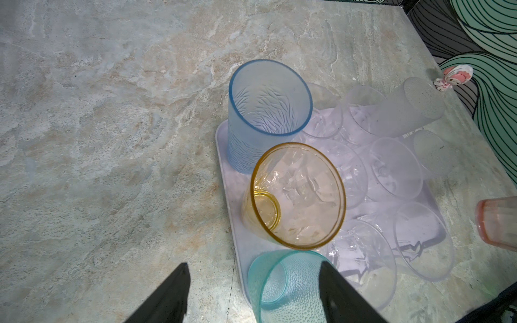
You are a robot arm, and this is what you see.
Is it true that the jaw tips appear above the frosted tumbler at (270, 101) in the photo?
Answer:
No.
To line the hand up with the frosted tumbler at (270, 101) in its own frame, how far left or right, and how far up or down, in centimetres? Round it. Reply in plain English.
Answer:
To center the frosted tumbler at (270, 101) on the tool axis, the gripper moves 2 cm right and 5 cm up.
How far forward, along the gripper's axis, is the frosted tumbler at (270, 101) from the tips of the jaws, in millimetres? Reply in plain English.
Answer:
The remaining forward travel before the fingers are even with the frosted tumbler at (270, 101) is 174 mm.
